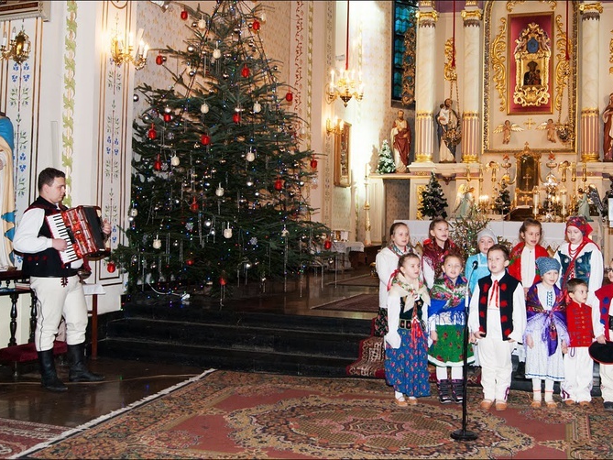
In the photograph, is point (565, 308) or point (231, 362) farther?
point (231, 362)

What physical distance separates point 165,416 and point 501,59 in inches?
586

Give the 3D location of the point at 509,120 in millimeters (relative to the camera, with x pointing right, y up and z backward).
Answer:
(4941, 2659, -17885)

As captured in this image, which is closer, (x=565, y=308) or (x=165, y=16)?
(x=565, y=308)

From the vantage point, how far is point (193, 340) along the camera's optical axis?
8045 millimetres

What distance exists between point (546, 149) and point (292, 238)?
33.9ft

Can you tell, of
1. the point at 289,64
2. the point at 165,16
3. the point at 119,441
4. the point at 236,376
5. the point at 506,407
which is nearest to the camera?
the point at 119,441

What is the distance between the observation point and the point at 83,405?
19.4 ft

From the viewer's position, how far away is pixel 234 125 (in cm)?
911

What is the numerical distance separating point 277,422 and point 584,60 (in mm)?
14431

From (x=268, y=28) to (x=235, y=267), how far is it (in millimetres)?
6826

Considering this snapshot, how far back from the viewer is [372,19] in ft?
60.8

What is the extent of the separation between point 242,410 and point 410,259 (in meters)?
1.79

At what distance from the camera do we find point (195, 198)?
8.82 meters

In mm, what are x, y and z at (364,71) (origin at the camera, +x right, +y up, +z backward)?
(1426, 3925, -18197)

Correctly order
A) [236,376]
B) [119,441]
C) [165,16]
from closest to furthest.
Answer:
[119,441], [236,376], [165,16]

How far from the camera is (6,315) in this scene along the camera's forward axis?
24.6 ft

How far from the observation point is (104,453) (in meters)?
4.70

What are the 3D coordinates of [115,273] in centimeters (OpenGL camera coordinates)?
(-225, -51, -871)

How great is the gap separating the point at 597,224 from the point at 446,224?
7276mm

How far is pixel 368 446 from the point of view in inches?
191

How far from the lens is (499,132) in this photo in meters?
17.9
